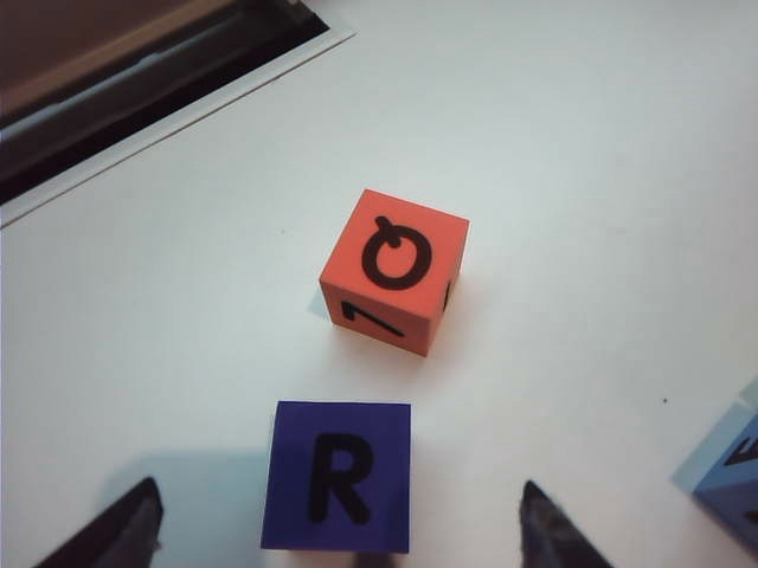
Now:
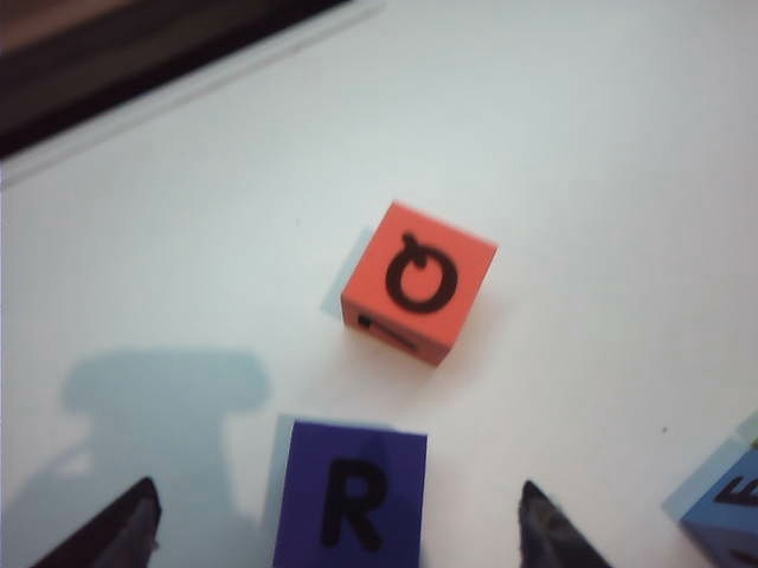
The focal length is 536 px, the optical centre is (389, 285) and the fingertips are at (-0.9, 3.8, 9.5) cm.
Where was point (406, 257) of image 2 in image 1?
[380, 238]
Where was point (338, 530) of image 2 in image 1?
[325, 505]
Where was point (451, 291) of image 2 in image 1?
[427, 266]
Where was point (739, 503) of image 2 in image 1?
[748, 459]
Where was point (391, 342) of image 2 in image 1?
[378, 334]
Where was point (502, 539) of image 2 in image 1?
[501, 529]
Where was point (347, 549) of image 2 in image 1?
[336, 524]
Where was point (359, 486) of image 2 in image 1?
[345, 459]
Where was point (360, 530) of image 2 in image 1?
[348, 503]
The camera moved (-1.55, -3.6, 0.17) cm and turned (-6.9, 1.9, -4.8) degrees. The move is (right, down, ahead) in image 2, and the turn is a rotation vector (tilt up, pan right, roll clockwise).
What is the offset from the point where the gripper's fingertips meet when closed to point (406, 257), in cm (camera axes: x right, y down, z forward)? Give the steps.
Same point in image 1: (380, 238)
Lens distortion: small
Corrected for the turn = (380, 238) rotated by (6.9, -1.9, 4.8) degrees = (369, 171)
Disparity in y = 171 − 257 = -86 px
Pixels from centre = 171 − 285 = -114 px
Depth = (focal length × move down − pixels from centre × move ahead) ÷ disparity = (536 × (-3.6) − (-114) × 0.17) ÷ (-86) = (-1929.6 − (-19.38)) ÷ (-86) = -1910.22 ÷ (-86) = 22.2 cm
Right of the camera = (x − centre x) × depth ÷ focal length = (406 − 389) × 22.2 ÷ 536 = 0.7 cm
Down from the camera = (y − centre y) × depth ÷ focal length = (257 − 285) × 22.2 ÷ 536 = -1.2 cm
Offset = (right, down, depth) − fingertips = (0.7, -1.2, 22.2) − (-0.9, 3.8, 9.5) = (1.6, -5.0, 12.7) cm
Would closing now pinch that exact spot? no
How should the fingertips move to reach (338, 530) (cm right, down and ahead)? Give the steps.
Same point in image 1: (325, 505)
Lens distortion: small
Corrected for the turn = (325, 505) rotated by (6.9, -1.9, 4.8) degrees = (295, 427)
Disparity in y = 427 − 530 = -103 px
Pixels from centre = 427 − 285 = 142 px
Depth = (focal length × move down − pixels from centre × move ahead) ÷ disparity = (536 × (-3.6) − 142 × 0.17) ÷ (-103) = (-1929.6 − 24.14) ÷ (-103) = -1953.74 ÷ (-103) = 19.0 cm
Right of the camera = (x − centre x) × depth ÷ focal length = (338 − 389) × 19.0 ÷ 536 = -1.8 cm
Down from the camera = (y − centre y) × depth ÷ focal length = (530 − 285) × 19.0 ÷ 536 = 8.7 cm
Offset = (right, down, depth) − fingertips = (-1.8, 8.7, 19.0) − (-0.9, 3.8, 9.5) = (-0.9, 4.9, 9.5) cm
Would closing now pinch that exact spot? no
